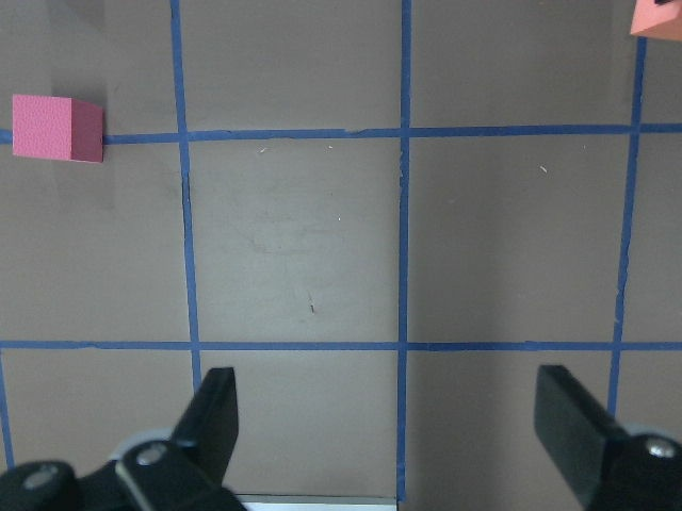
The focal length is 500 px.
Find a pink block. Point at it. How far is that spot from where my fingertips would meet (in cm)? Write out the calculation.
Where the fingertips would meet: pixel (385, 374), depth: about 15.9 cm
Pink block: pixel (53, 128), depth: about 48.6 cm
Ahead = object depth - fingertip depth = 48.6 - 15.9 = 32.7 cm
Right of the fingertips: about -30.1 cm
Down from the fingertips: about -16.2 cm
Total distance = sqrt(ahead^2 + right^2 + down^2) = sqrt(32.7^2 + (-30.1)^2 + (-16.2)^2) = 47.3 cm
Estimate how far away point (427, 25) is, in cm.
51.3
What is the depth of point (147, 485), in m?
0.09
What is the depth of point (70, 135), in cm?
48.8
